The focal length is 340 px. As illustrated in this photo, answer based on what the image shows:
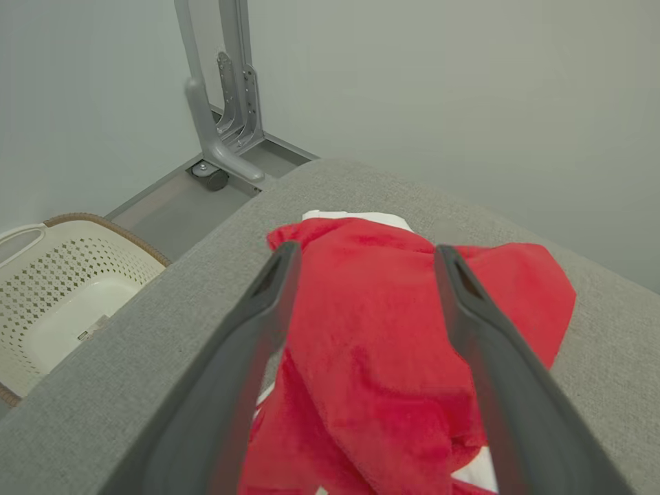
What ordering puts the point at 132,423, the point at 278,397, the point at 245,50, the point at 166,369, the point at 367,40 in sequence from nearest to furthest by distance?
the point at 278,397 → the point at 132,423 → the point at 166,369 → the point at 367,40 → the point at 245,50

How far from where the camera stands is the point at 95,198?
0.586 meters

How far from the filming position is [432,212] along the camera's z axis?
32.9cm

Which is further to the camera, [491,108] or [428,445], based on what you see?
[491,108]

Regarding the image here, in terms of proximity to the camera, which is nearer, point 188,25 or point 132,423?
point 132,423

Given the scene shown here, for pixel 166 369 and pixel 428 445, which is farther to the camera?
pixel 166 369

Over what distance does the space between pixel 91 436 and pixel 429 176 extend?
2.007 feet

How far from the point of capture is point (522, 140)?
0.506 metres

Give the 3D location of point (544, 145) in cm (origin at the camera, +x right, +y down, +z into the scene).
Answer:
(33.6, -16.1, 49.3)

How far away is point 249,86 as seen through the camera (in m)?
0.734

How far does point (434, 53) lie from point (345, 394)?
520mm

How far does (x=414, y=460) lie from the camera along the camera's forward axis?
14.5cm

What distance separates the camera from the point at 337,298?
0.187m

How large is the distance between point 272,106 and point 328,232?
1.994ft

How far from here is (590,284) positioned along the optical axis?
0.284m

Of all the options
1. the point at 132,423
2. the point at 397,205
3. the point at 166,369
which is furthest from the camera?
the point at 397,205

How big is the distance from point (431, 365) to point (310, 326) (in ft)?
0.216

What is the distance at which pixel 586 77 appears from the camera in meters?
0.406

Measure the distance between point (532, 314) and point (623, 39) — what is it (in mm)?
401

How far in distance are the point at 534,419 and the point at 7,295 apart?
0.692 meters

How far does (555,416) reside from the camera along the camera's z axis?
0.177 ft

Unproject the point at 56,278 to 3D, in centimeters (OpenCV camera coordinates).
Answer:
(-44.7, 5.0, 57.2)

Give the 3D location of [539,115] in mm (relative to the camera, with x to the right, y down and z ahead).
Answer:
(314, -198, 469)
